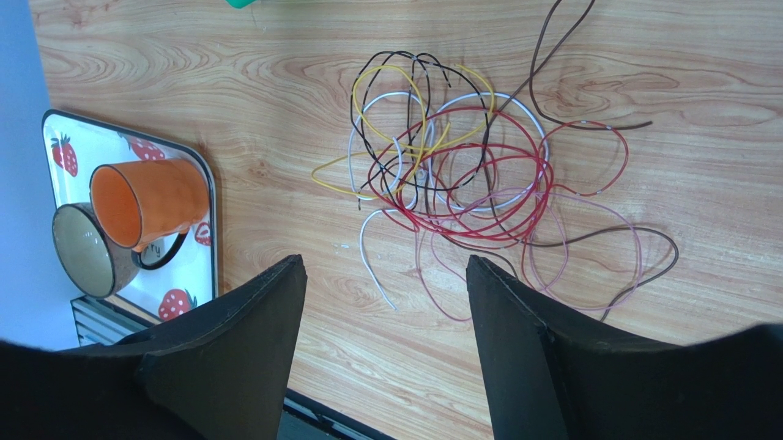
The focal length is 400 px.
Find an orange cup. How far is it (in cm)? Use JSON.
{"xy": [148, 193], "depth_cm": 39.5}
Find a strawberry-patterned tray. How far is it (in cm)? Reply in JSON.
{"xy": [85, 144], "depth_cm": 55.4}
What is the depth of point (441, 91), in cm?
30.9
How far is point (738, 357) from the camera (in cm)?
3.7
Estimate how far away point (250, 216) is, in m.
0.444
